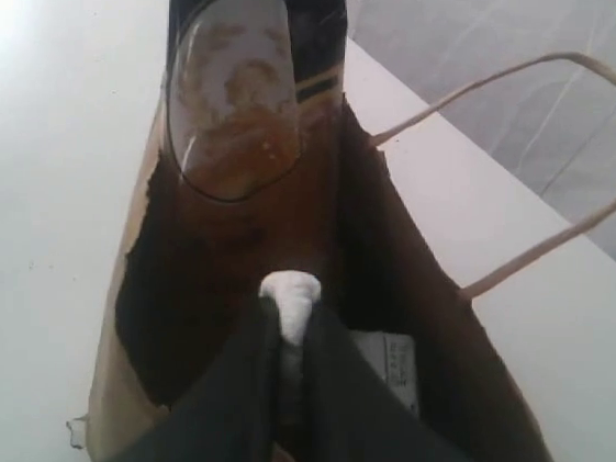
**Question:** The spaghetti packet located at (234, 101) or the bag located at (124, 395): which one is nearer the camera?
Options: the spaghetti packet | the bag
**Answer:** the bag

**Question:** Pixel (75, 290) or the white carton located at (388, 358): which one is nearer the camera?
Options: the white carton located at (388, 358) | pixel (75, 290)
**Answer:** the white carton located at (388, 358)

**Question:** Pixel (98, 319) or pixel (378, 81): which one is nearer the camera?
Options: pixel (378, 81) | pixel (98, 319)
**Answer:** pixel (98, 319)

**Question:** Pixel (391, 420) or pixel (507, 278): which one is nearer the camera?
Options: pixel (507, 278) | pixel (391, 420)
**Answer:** pixel (391, 420)

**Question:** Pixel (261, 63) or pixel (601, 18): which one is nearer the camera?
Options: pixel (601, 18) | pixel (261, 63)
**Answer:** pixel (261, 63)

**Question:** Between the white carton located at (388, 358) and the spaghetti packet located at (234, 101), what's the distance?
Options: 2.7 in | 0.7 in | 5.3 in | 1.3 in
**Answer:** 5.3 in

